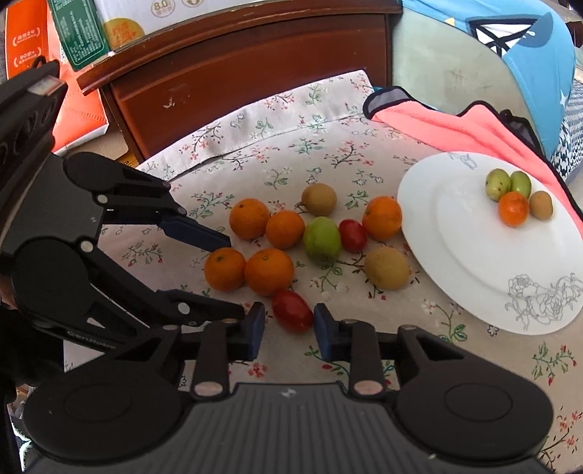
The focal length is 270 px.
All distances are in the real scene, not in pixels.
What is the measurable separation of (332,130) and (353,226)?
189 mm

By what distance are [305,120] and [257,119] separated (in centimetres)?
6.5

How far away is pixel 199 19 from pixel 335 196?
0.265 m

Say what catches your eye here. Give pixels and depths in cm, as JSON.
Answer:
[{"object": "dark wooden cabinet", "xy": [237, 73], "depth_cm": 30.3}, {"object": "red fruit", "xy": [293, 310], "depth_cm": 15.8}]

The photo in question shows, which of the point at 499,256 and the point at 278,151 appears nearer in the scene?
the point at 499,256

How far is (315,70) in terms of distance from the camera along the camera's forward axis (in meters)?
0.345

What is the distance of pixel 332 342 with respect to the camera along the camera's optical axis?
0.099m

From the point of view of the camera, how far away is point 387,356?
0.296 feet

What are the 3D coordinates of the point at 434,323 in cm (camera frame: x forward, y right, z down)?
(15.0, 9.4, 5.0)

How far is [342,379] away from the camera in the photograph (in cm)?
14.1

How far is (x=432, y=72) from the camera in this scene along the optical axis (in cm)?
32.7

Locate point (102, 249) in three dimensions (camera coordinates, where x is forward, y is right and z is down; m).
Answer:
(0.253, -0.207, 0.005)

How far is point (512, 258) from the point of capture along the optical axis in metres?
0.162

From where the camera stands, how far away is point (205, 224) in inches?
9.55

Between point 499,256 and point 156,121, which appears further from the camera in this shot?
point 156,121

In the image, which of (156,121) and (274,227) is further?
(156,121)

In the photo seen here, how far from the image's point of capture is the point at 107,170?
154 millimetres

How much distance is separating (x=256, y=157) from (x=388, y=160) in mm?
149
